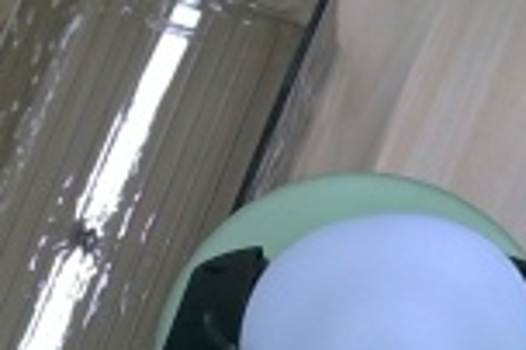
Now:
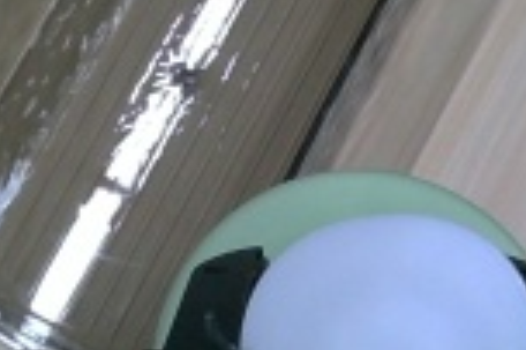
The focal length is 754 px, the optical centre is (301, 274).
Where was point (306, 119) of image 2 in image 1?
hidden
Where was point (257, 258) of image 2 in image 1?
on the gripper
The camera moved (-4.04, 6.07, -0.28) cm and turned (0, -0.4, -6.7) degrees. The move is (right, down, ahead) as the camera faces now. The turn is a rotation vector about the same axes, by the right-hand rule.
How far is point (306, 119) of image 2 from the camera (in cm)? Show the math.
Same point in image 1: hidden, so can't triangulate
Depth by eye: about 33.7 cm
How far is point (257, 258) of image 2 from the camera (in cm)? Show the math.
Same point in image 1: it moves with the camera, so can't triangulate
Depth by eye: about 11.8 cm
